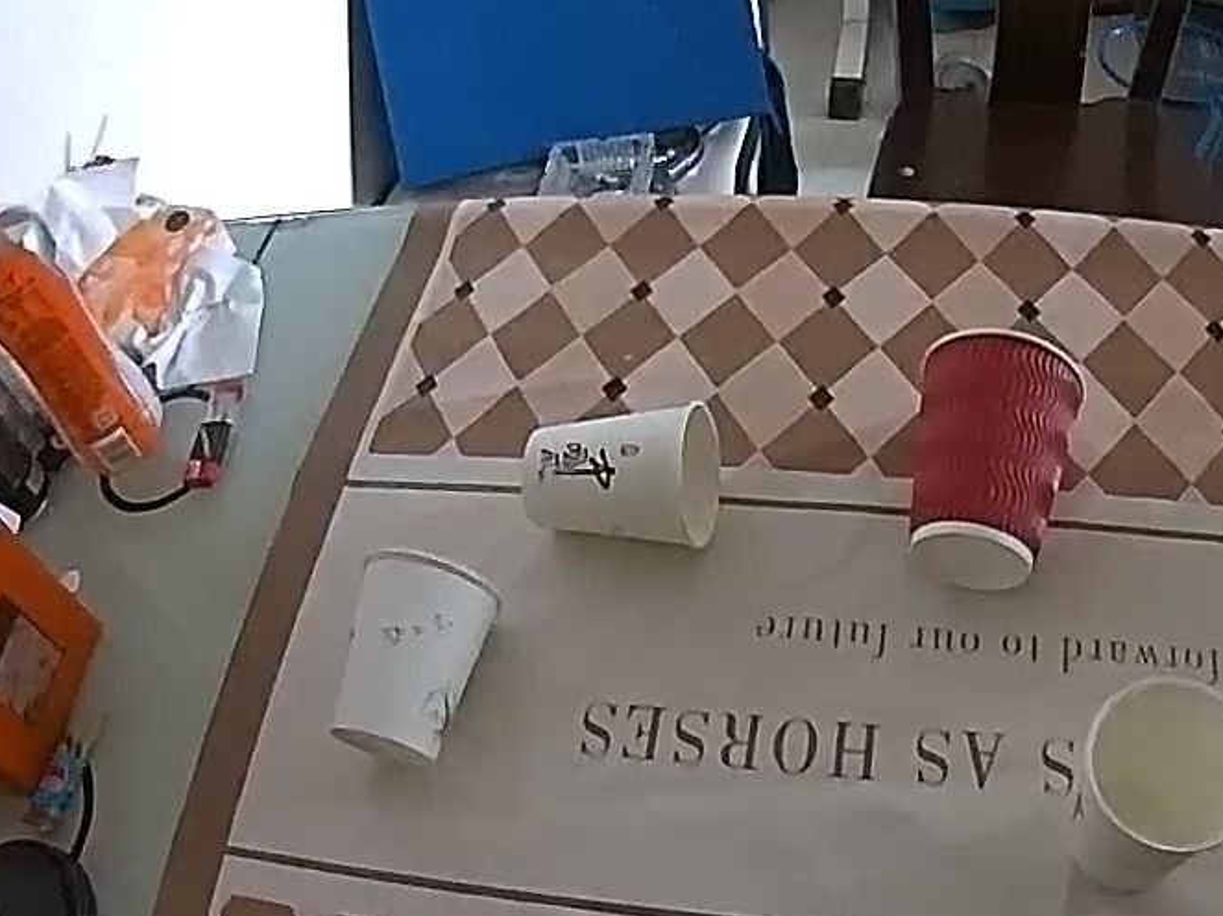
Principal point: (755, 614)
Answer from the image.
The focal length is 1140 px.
Estimate the offset from the camera to the red ribbed paper cup in meters, expressed along x right, y down, z forward.
=> [0.109, -0.116, 0.539]
Where in 3D space is the orange bottle, relative to the camera? Use the camera axes x right, y down, z forward and give the answer in meters.
=> [-0.416, -0.180, 0.519]
